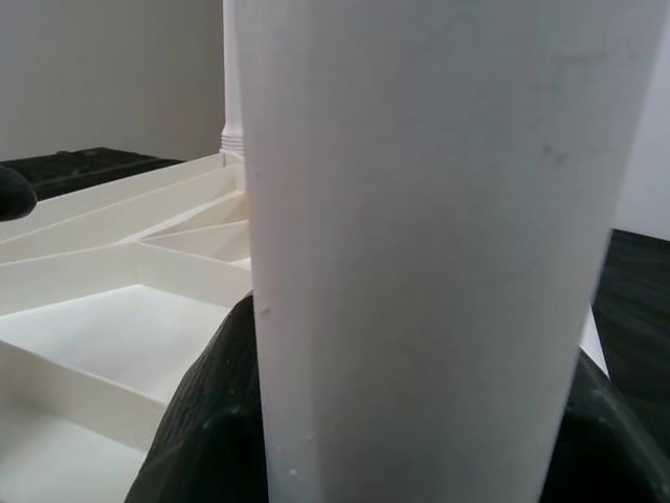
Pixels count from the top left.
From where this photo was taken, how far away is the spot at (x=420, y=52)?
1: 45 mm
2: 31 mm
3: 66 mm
1

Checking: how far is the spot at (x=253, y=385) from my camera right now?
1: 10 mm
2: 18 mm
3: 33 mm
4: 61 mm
4

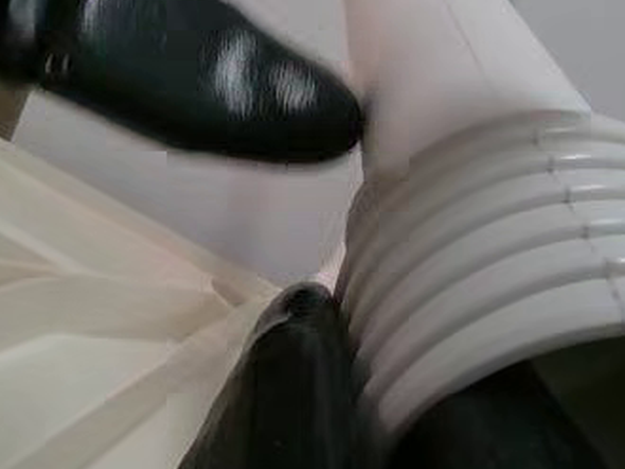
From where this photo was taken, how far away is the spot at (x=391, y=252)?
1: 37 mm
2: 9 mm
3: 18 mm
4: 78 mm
4

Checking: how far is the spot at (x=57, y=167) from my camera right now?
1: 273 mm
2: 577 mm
2

